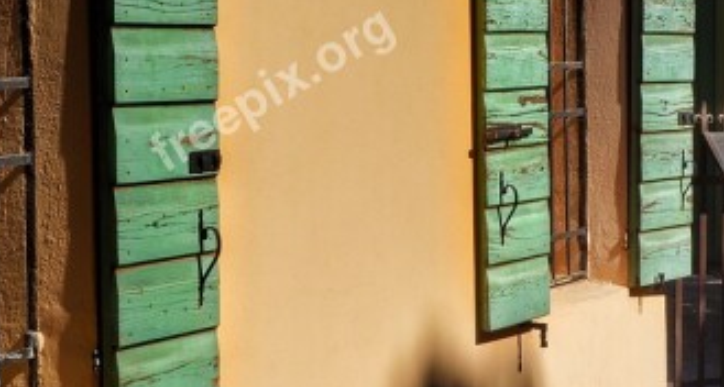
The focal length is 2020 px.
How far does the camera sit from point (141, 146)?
15.6 feet

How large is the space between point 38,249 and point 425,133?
1.87 m

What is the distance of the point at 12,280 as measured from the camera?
477 cm

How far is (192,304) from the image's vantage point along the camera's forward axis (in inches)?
195

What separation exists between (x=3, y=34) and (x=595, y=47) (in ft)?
10.9

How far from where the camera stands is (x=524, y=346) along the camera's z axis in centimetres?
695

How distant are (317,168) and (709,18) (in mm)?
11748

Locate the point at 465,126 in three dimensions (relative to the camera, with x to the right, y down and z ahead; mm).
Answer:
(335, -218, 6544)

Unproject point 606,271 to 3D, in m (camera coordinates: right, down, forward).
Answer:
(0.94, 0.30, 7.76)

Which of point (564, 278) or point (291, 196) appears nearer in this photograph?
point (291, 196)

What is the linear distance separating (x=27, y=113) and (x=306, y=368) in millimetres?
1323

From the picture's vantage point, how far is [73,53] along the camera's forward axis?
4.70 meters

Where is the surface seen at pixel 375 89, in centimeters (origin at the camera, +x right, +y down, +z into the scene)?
(4, -31, 598)

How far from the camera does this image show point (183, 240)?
493 centimetres

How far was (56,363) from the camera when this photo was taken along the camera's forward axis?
15.8ft

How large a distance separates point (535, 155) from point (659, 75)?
3.57 ft

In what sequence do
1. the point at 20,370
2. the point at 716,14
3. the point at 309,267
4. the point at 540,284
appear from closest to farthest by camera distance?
the point at 20,370 → the point at 309,267 → the point at 540,284 → the point at 716,14

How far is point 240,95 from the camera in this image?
5300mm

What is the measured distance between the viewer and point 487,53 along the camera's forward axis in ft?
21.3

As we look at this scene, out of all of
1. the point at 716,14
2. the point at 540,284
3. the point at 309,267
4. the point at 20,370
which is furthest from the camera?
the point at 716,14

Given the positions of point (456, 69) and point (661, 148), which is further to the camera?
point (661, 148)

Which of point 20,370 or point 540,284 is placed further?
point 540,284

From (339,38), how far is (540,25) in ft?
4.02
